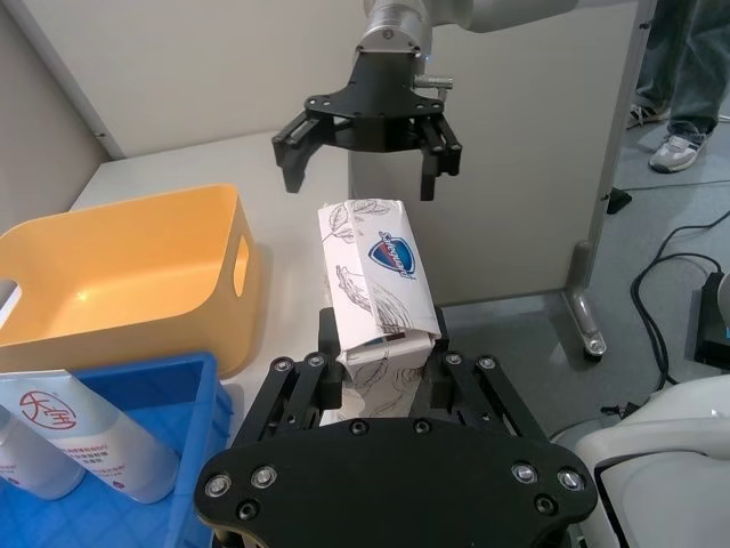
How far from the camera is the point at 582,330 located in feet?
4.009

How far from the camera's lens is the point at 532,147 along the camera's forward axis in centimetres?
91.7

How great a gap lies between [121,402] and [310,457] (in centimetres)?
40.4

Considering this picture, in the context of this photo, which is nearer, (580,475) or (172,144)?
(580,475)

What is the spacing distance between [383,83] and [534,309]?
1.200m

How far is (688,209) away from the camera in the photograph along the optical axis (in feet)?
5.331

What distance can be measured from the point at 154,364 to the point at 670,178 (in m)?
2.021

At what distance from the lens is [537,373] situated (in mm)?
1206

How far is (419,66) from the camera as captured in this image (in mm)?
332

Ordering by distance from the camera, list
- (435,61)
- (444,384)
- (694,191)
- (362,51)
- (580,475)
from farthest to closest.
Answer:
(694,191), (435,61), (362,51), (444,384), (580,475)

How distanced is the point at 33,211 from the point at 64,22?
0.304 m

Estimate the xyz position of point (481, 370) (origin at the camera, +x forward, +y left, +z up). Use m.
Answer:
(0.150, -0.039, -0.032)

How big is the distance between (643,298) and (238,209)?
1.321 m

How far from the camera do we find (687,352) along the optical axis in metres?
1.200

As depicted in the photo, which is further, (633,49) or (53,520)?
(633,49)

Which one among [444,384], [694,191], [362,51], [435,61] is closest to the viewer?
[444,384]

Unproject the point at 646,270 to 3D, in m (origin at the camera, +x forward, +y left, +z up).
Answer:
(1.439, -0.911, 0.015)

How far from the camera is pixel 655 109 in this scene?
189.9 cm

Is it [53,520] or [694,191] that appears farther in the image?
[694,191]

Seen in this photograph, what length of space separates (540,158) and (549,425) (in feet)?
2.105

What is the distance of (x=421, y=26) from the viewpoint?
35.4 centimetres

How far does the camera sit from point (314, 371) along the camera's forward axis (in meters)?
0.153

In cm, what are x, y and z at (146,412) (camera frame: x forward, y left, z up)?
(44.4, 21.7, -13.7)
